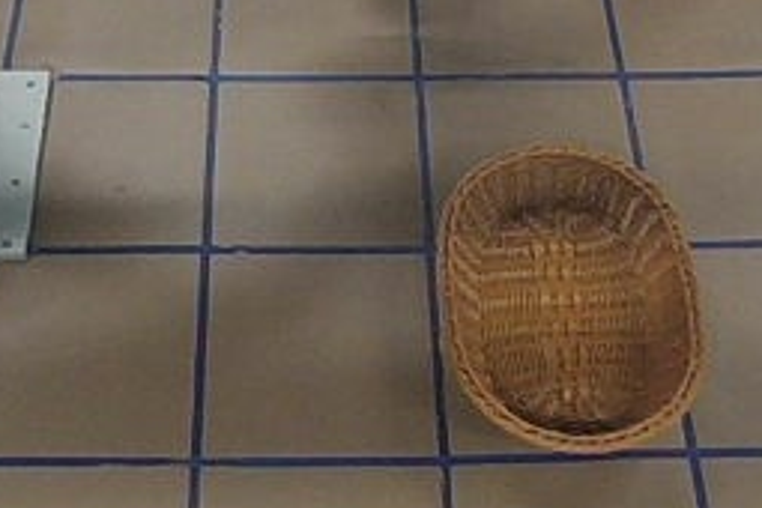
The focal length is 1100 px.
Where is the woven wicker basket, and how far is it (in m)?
(572, 300), 1.127 m
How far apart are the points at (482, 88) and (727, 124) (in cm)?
28.0
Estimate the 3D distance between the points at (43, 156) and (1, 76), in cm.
12.8
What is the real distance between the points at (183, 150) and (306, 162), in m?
0.140
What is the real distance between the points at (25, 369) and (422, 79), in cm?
56.4
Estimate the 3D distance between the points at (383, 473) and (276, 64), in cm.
52.5
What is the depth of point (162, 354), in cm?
111.8
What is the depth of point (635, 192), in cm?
114.2
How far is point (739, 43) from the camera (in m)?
1.313
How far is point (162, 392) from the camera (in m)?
1.096
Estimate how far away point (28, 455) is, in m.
1.064
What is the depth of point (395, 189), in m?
1.218
